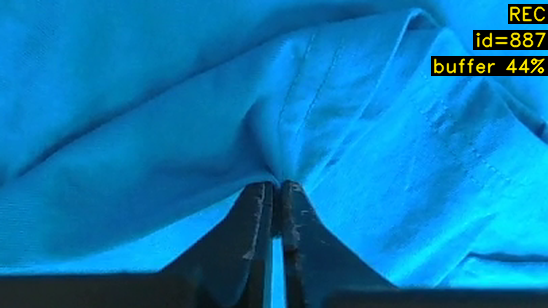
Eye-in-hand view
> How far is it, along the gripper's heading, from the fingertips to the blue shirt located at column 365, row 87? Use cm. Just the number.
1.9
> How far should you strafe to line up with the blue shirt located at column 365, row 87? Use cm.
2.3 to the right
